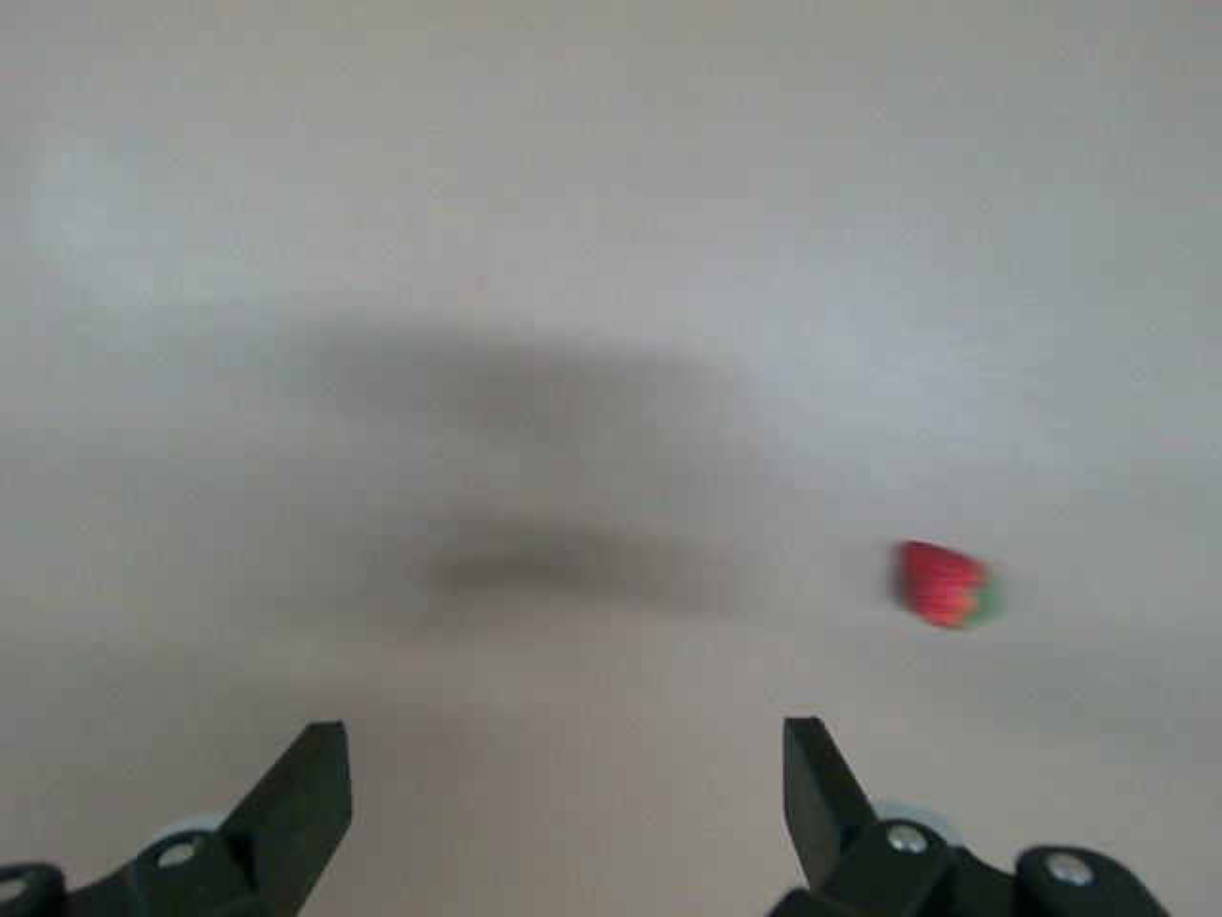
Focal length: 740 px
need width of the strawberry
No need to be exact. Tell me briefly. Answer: Width-wise, the strawberry comes in at 4 centimetres.
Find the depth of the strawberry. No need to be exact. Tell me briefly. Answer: From where the picture was taken, the strawberry is about 29 centimetres away.
